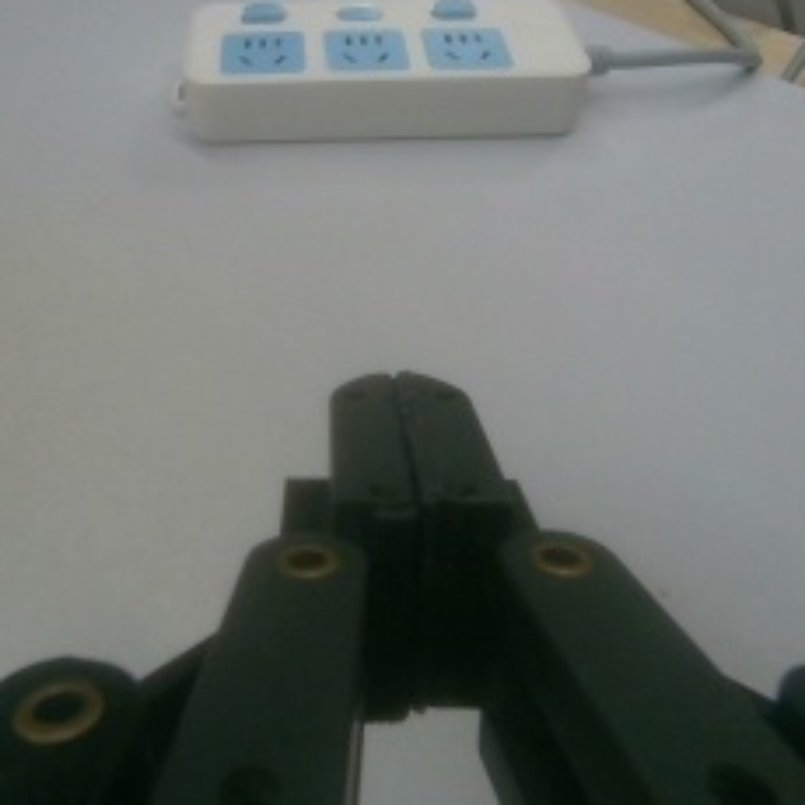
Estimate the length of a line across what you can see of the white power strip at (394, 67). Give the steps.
Physical size ~ 16.2 cm
Edge pixels: (186, 73), (588, 63)
Size in pixels = sqrt((588 - 186)**2 + (73 - 63)**2) = 402 px
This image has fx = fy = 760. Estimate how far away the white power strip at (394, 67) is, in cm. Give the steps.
Distance from the camera = focal length * physical size / size in pixels = 760 * 16.2 / 402 = 30.6 cm
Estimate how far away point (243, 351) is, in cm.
25.0
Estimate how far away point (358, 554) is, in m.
0.071
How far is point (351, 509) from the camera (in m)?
0.079
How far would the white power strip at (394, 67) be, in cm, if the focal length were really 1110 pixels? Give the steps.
Distance from the camera = focal length * physical size / size in pixels = 1110 * 16.2 / 402 = 44.7 cm
